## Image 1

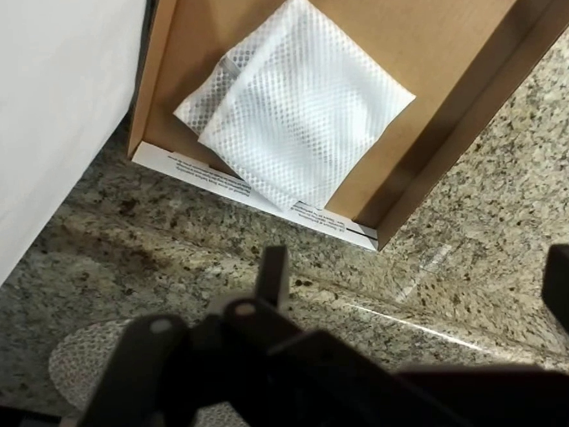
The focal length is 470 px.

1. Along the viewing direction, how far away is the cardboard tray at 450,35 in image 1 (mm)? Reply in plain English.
It's about 457 millimetres away.
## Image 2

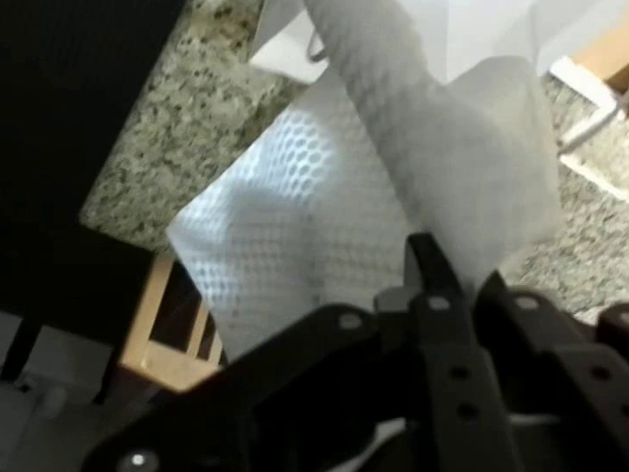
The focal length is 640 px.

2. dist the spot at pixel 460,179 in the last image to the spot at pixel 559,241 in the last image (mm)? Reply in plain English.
Just about 733 millimetres.
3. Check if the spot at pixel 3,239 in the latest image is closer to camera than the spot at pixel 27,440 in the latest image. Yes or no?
Yes.
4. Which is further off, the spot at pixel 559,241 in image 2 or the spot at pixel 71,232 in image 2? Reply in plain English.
The spot at pixel 71,232 in image 2, by depth.
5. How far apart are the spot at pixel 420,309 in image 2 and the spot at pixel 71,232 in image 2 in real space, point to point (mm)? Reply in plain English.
Estimated: 2684 millimetres.
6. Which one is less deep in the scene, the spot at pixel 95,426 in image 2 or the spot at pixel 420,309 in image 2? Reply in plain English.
The spot at pixel 420,309 in image 2 is the nearer one.
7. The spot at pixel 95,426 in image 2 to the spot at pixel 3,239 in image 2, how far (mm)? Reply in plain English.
About 1134 millimetres.
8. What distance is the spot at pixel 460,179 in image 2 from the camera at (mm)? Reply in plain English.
Its depth is about 153 millimetres.
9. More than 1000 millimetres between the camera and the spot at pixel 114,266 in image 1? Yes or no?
No.
